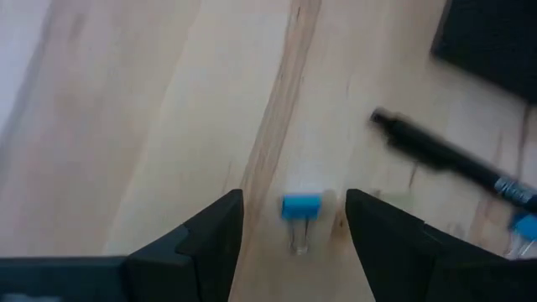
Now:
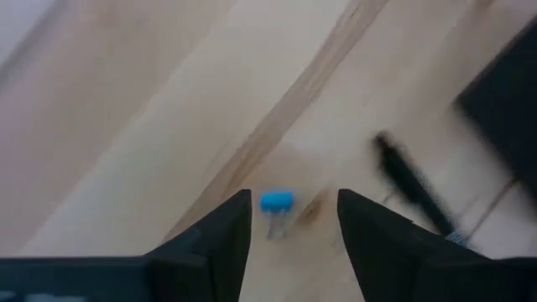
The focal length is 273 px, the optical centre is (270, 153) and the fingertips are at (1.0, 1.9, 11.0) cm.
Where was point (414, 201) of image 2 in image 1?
[442, 166]
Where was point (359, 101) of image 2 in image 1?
[341, 88]
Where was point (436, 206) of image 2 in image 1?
[468, 161]
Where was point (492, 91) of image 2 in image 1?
[457, 32]
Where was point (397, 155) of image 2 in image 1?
[404, 125]
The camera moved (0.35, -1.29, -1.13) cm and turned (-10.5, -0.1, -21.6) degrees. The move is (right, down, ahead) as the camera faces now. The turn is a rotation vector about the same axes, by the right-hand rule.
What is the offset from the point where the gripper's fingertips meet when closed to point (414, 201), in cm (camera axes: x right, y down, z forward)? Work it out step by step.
Match in image 1: (442, 166)
Lens distortion: small
With the camera's turn undone = (442, 166) rotated by (10.5, 0.1, 21.6) degrees = (433, 179)
Shift in y = 179 - 201 = -22 px
Pixels from centre = 179 - 153 = 26 px
Depth = (focal length * move down - pixels from centre * move ahead) / shift = (273 * (-1.29) - 26 * (-1.13)) / (-22) = (-352.17 - (-29.38)) / (-22) = -322.79 / (-22) = 14.7 cm
Right of the camera = (x - centre x) * depth / focal length = (414 - 270) * 14.7 / 273 = 7.8 cm
Down from the camera = (y - centre y) * depth / focal length = (201 - 153) * 14.7 / 273 = 2.6 cm
Offset = (right, down, depth) - fingertips = (7.8, 2.6, 14.7) - (1.0, 1.9, 11.0) = (6.8, 0.7, 3.7) cm
Between the fingers? no
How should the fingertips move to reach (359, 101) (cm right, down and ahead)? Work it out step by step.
Match in image 1: (341, 88)
Lens distortion: small
With the camera's turn undone = (341, 88) rotated by (10.5, 0.1, 21.6) degrees = (375, 67)
Shift in y = 67 - 101 = -34 px
Pixels from centre = 67 - 153 = -86 px
Depth = (focal length * move down - pixels from centre * move ahead) / shift = (273 * (-1.29) - (-86) * (-1.13)) / (-34) = (-352.17 - 97.18) / (-34) = -449.35 / (-34) = 13.2 cm
Right of the camera = (x - centre x) * depth / focal length = (359 - 270) * 13.2 / 273 = 4.3 cm
Down from the camera = (y - centre y) * depth / focal length = (101 - 153) * 13.2 / 273 = -2.5 cm
Offset = (right, down, depth) - fingertips = (4.3, -2.5, 13.2) - (1.0, 1.9, 11.0) = (3.3, -4.4, 2.2) cm
Between the fingers? no
